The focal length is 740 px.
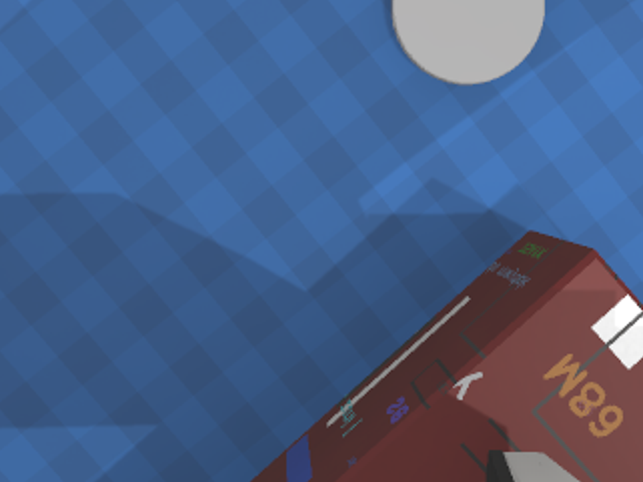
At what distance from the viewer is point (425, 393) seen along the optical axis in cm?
9.9

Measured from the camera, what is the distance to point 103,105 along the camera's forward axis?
114 mm

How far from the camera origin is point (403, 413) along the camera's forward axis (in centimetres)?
9.9

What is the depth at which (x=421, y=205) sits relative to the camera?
0.390 feet

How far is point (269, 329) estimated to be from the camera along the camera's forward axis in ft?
0.393

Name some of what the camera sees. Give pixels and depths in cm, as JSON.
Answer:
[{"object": "coin", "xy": [467, 7], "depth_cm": 11.4}]

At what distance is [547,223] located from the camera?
4.75 inches

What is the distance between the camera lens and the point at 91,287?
11.7cm

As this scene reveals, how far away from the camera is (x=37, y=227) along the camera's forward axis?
11.5 centimetres
